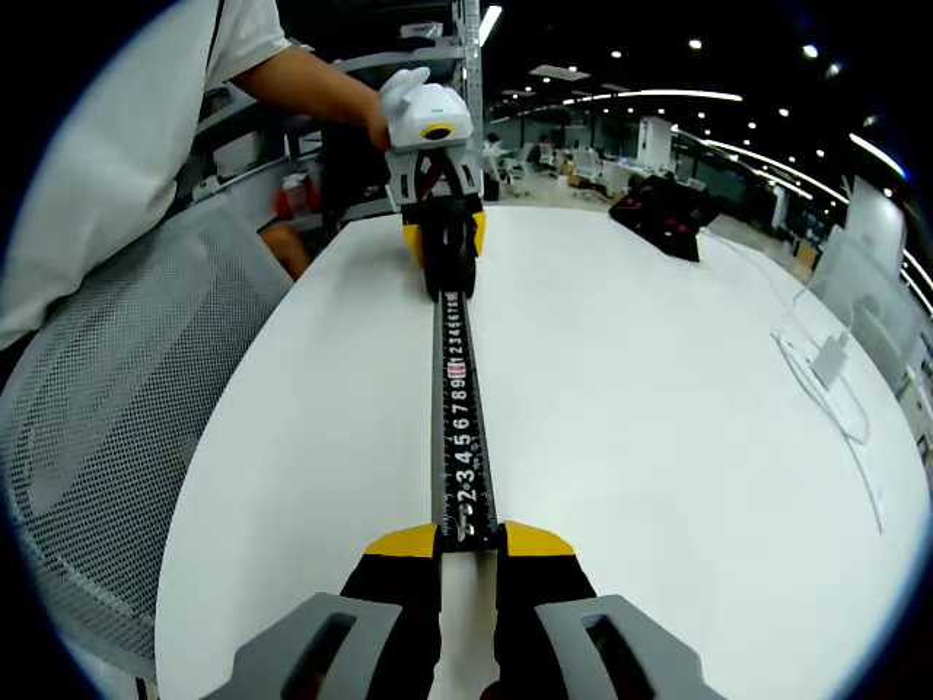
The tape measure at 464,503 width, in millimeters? For the tape measure at 464,503, the width is 25 mm.
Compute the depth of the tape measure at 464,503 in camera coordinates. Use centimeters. The camera is separated from the tape measure at 464,503 by 12.3 cm.
